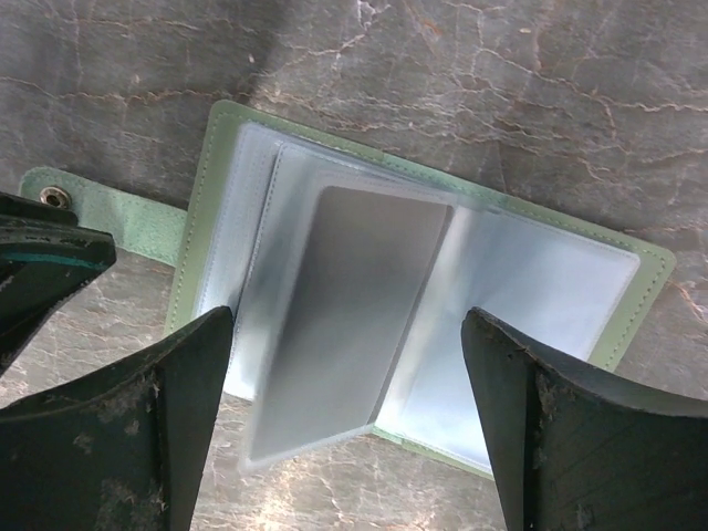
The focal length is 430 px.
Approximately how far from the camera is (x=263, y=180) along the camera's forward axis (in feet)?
0.48

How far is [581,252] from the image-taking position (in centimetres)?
15.2

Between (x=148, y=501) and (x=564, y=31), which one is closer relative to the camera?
(x=148, y=501)

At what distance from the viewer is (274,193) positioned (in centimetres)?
14.4

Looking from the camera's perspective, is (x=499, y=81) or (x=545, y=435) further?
(x=499, y=81)

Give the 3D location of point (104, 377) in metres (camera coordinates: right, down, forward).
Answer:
(-0.051, 0.023, 0.088)

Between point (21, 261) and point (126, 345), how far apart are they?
0.06 m

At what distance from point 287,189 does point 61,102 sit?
8.4 cm

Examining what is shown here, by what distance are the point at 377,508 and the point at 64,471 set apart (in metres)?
0.16

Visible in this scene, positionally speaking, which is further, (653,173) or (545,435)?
(653,173)

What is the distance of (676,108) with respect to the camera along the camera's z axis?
0.453 ft

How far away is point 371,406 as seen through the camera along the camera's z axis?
17.0cm

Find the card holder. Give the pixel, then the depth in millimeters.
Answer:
[520,293], 157 millimeters

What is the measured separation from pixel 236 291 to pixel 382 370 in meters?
0.06

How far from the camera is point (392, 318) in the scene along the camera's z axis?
156 millimetres

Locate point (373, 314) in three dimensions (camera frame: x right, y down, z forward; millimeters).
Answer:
(7, 16, 151)

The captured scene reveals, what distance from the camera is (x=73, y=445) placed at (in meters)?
0.06

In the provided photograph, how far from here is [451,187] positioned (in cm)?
14.8
